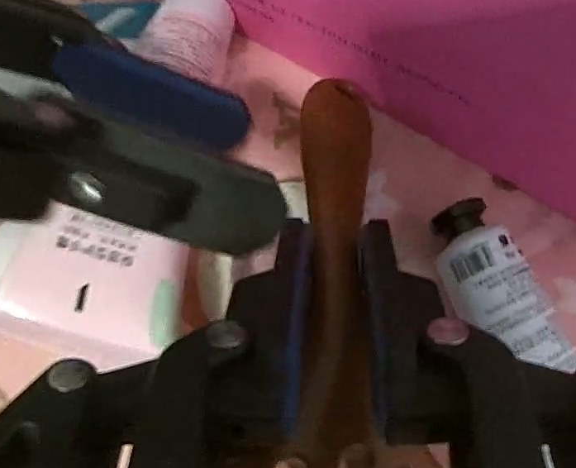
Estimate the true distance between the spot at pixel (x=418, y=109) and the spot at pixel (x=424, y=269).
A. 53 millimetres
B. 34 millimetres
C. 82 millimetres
A.
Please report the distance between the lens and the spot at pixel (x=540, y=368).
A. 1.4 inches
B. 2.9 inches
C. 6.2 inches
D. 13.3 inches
B.
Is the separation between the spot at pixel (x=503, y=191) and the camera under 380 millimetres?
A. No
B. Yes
B.
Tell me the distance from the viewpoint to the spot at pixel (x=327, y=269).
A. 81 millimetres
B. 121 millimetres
B.
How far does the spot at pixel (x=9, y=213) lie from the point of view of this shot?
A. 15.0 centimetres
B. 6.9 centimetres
B.
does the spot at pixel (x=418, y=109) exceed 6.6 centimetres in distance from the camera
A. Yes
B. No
A.
